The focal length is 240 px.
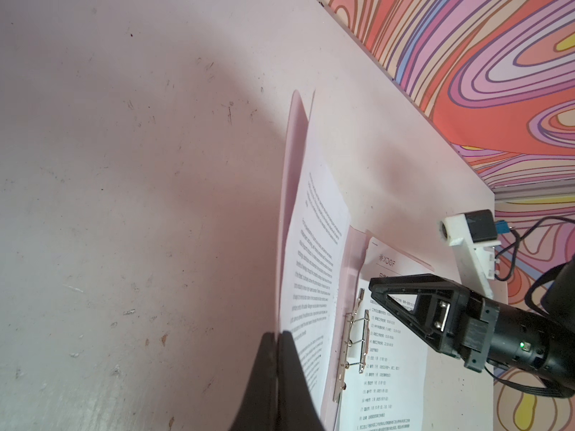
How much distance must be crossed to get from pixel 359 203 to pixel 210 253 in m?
0.225

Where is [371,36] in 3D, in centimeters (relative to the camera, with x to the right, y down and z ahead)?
(13.6, -27.5, 40.1)

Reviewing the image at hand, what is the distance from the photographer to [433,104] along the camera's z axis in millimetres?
516

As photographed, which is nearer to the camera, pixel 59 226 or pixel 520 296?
pixel 59 226

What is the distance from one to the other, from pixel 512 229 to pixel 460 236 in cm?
63.4

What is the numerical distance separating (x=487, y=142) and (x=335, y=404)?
62.6 cm

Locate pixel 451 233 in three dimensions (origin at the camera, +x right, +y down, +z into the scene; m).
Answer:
(0.182, 0.019, 0.283)

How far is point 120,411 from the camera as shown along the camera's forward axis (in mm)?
170

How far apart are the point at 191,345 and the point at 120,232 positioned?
0.347 ft

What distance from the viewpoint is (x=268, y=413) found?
2.37 inches

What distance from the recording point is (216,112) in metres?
0.228

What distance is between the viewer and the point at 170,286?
0.639 ft

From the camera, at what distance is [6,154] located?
0.459 feet

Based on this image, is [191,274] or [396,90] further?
[396,90]

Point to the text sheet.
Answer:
[317, 262]

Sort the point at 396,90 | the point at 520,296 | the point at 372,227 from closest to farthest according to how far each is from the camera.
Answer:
1. the point at 372,227
2. the point at 396,90
3. the point at 520,296

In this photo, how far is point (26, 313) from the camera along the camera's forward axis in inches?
5.62

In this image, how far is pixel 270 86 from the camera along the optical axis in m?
0.270
